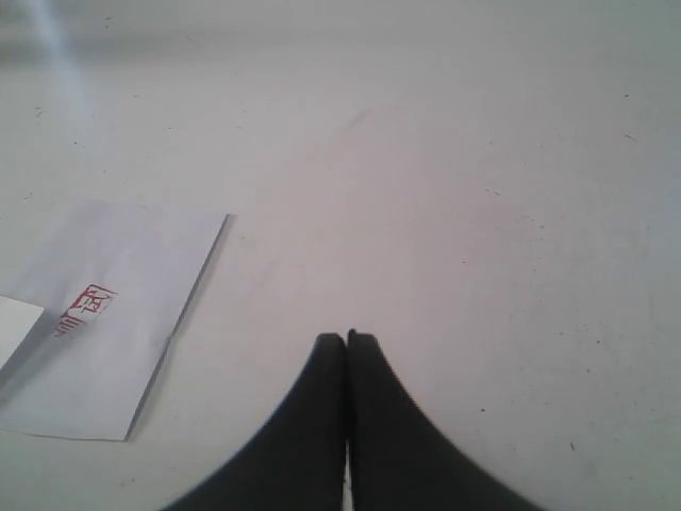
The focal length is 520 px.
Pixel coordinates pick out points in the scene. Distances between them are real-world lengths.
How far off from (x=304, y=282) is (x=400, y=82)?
0.25 meters

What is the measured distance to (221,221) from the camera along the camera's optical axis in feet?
1.03

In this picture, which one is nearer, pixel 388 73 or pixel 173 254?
pixel 173 254

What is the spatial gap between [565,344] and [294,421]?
21.0cm

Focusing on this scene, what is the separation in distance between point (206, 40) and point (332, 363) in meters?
0.49

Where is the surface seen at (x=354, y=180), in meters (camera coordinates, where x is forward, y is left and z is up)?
(0.350, -0.011, 0.034)

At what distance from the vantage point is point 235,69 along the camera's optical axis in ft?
1.56

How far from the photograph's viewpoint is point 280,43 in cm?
52.2

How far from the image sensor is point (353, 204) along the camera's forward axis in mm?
330

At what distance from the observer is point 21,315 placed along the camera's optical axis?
25.4 cm

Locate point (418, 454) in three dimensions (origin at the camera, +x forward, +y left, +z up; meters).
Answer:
(0.071, -0.011, -0.030)

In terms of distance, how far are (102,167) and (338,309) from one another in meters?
0.20

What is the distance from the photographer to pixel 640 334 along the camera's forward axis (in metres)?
0.26

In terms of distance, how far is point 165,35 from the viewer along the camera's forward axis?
53.0 cm

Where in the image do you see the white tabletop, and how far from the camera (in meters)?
[478,212], 0.327 meters

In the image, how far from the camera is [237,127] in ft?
1.31

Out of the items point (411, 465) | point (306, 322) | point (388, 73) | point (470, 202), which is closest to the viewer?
point (411, 465)

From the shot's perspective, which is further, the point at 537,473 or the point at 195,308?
the point at 195,308
